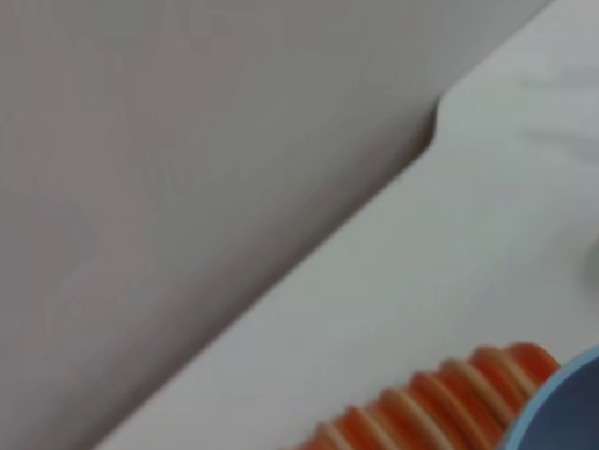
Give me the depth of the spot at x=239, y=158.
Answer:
approx. 0.347 m
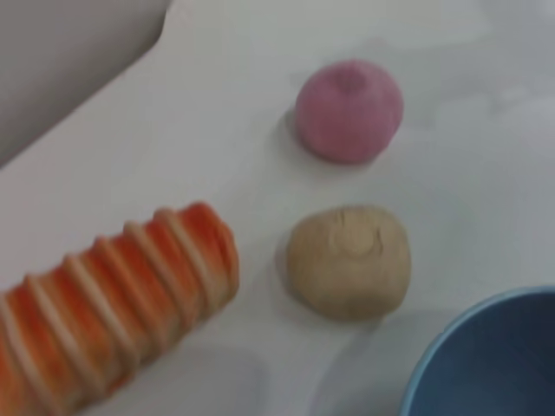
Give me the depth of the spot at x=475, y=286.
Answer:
approx. 0.280 m
